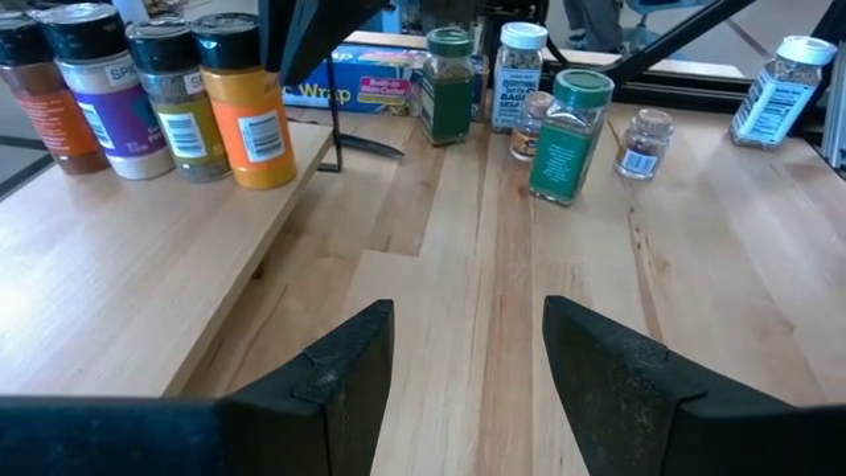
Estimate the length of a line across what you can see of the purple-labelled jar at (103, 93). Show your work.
Actual size ≈ 4.2 cm
Opposite edges: (78, 103), (139, 80)
Apparent size = √((139 − 78)² + (103 − 80)²) = 65 px
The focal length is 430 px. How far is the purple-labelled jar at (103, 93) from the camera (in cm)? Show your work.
Distance from the camera = focal length × actual size / apparent size = 430 × 4.2 / 65 = 27.8 cm
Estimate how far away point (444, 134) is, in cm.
44.9
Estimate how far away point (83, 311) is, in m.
0.234
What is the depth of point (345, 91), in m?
0.495
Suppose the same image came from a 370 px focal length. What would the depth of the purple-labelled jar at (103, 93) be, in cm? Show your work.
Distance from the camera = focal length × actual size / apparent size = 370 × 4.2 / 65 = 23.9 cm
